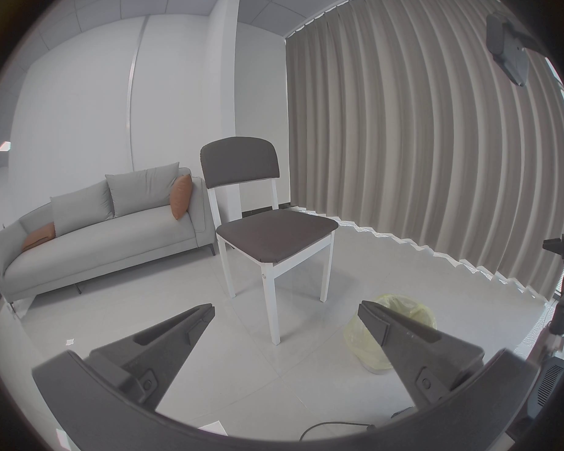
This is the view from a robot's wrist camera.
Q: Is the spot at (421, 177) in excess of 2000 millimeters from the lens?
A: No.
Q: Give the depth of the spot at (379, 234) relative to the camera. Give it in millimetres.
A: 1491
Q: When you look at this picture and think about how far things are from the camera, which would you say is nearer, the spot at (149, 290) or the spot at (312, 230)?
A: spot at (312, 230)
Q: depth from camera for the spot at (269, 278)
Give it in millimetres.
A: 443
